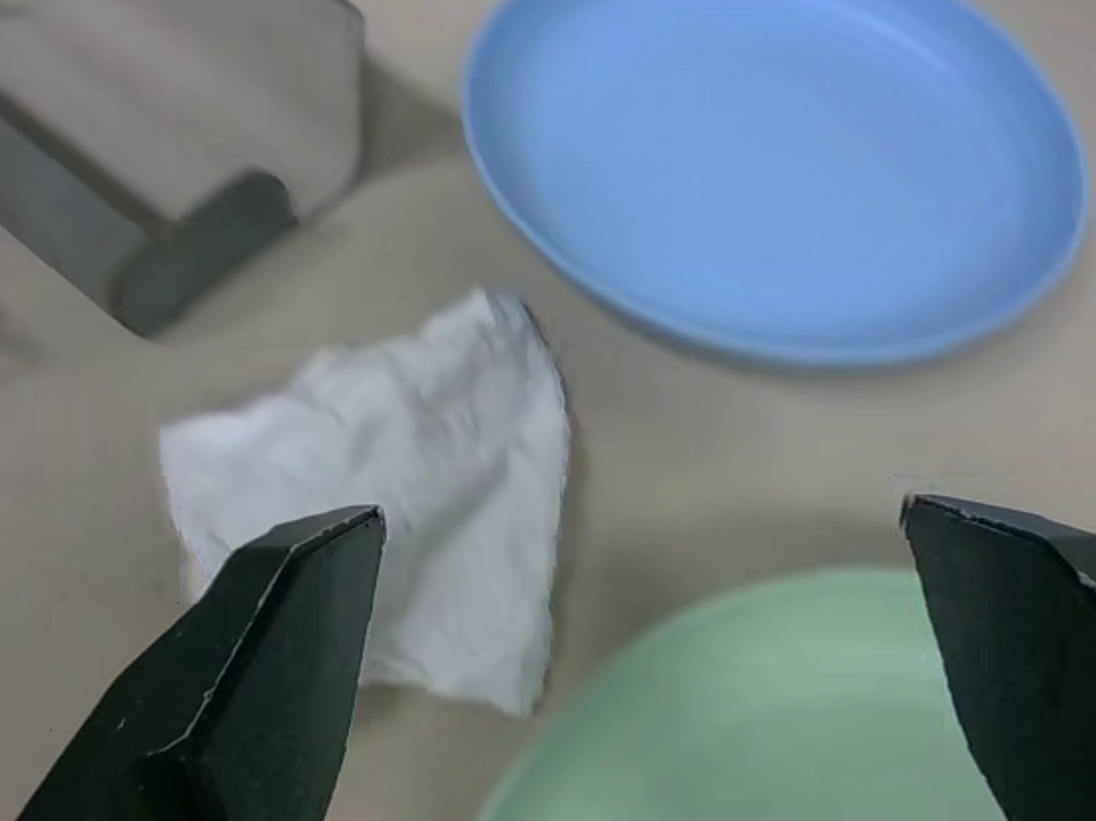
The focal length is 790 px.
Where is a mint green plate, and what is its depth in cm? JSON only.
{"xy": [772, 728], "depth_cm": 16.2}
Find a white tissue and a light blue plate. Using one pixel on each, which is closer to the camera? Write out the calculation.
White tissue: pixel (435, 425), depth ≈ 19.0 cm
Light blue plate: pixel (790, 164), depth ≈ 24.7 cm
Depths: 19.0 < 24.7
Answer: white tissue
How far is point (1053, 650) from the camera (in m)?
0.073
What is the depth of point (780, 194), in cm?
23.9
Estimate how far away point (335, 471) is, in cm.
18.1
